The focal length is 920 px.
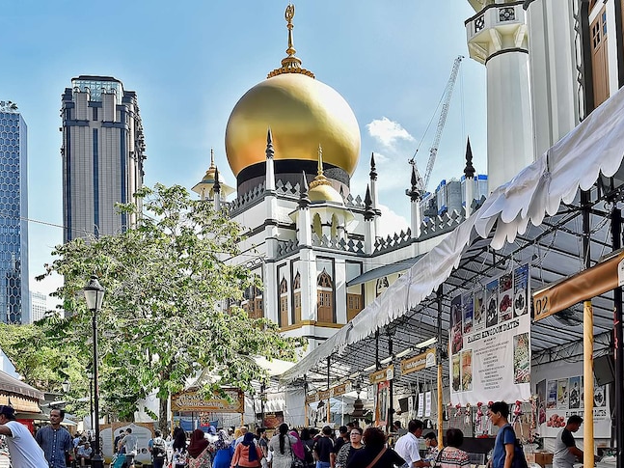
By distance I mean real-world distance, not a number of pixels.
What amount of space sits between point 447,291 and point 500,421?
5.07 metres

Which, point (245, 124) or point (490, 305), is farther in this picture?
point (245, 124)

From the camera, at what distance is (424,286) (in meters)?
11.8

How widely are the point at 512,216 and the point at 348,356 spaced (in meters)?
18.2

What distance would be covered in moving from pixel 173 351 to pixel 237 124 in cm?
4206

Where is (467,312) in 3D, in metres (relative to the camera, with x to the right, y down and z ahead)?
(2.02, 1.02, 12.10)

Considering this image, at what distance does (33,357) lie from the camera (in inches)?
2227

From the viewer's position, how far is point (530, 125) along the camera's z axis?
1284 inches

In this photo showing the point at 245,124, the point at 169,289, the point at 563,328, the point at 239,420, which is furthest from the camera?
the point at 245,124

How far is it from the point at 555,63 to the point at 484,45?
25.7 feet

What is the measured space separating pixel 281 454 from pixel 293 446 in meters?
0.79

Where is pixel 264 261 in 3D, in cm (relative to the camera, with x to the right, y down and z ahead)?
(-320, 183, 6243)

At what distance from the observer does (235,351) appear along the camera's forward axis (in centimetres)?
2750

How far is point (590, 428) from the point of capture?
8.53 m

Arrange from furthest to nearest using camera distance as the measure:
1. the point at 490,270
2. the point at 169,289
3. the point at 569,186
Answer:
the point at 169,289 → the point at 490,270 → the point at 569,186

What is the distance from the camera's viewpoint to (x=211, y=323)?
26569 millimetres

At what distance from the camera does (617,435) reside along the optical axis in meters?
8.00

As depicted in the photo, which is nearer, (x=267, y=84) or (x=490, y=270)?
(x=490, y=270)

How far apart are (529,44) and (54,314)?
16.6 m

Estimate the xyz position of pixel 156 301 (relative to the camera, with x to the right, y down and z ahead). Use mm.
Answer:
(-4390, 1909, 25999)

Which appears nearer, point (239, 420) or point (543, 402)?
point (543, 402)

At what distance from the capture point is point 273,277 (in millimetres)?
62134

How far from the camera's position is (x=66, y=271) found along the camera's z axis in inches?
1091
